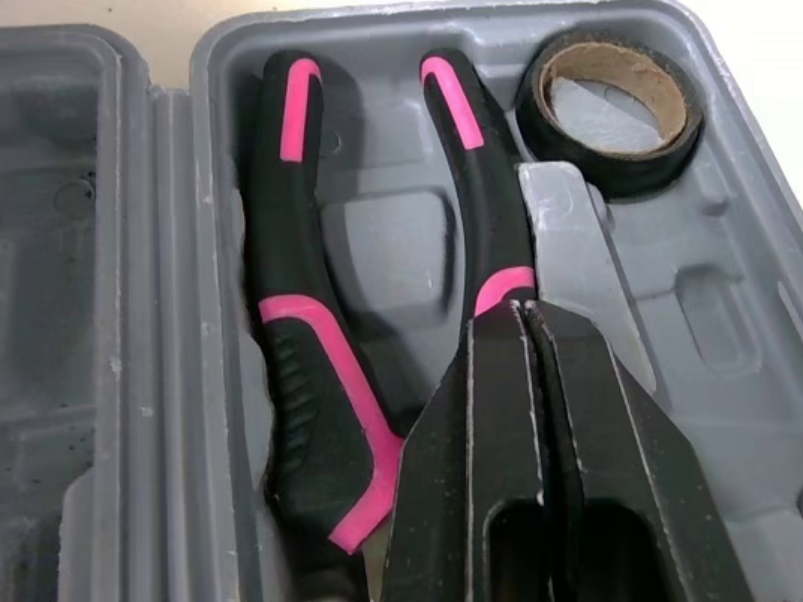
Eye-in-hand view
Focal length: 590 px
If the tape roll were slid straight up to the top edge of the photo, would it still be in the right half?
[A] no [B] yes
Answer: [B]
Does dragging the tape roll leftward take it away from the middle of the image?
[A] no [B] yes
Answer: [A]
